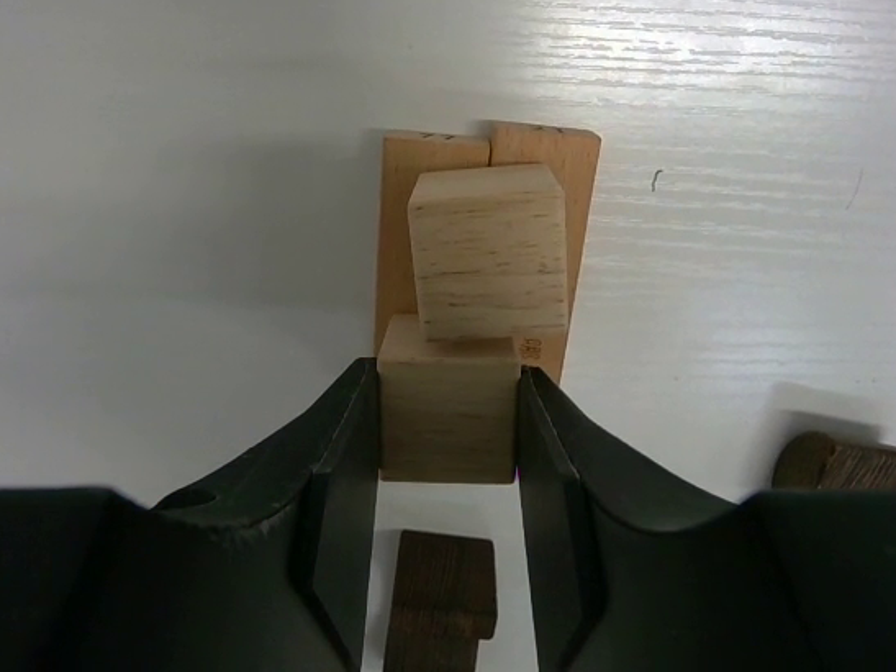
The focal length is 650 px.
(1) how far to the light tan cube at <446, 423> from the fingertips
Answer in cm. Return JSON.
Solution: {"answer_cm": 1.5}
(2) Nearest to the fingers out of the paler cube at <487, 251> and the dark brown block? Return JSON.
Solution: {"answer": "paler cube"}
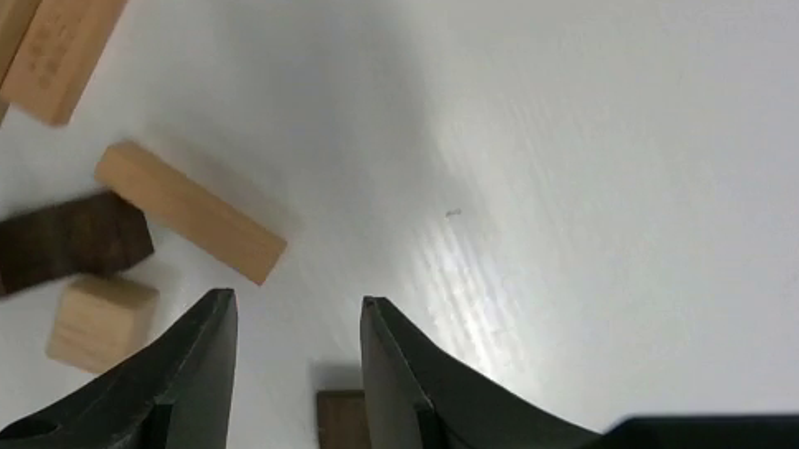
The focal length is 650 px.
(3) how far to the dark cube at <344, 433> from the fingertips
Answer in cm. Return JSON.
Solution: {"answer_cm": 11.5}
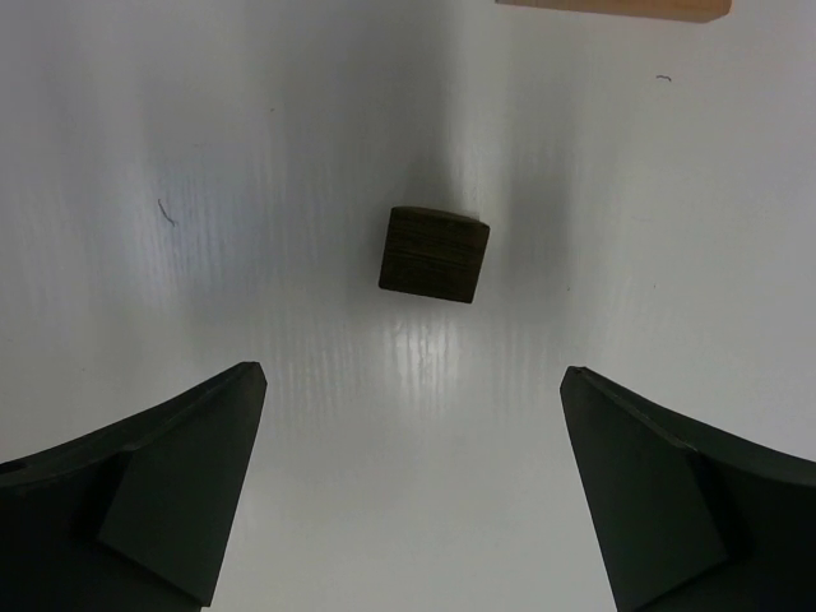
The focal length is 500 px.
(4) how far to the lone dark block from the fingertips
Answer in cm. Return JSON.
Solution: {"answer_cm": 5.1}
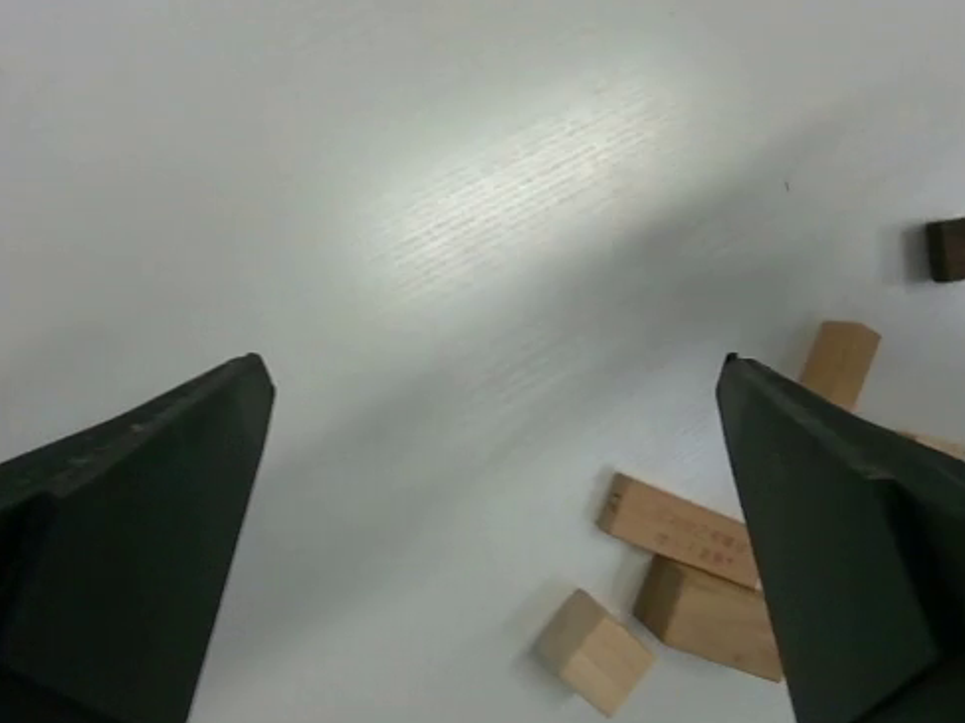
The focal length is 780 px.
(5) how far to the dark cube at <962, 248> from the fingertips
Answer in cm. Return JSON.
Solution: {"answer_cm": 30.7}
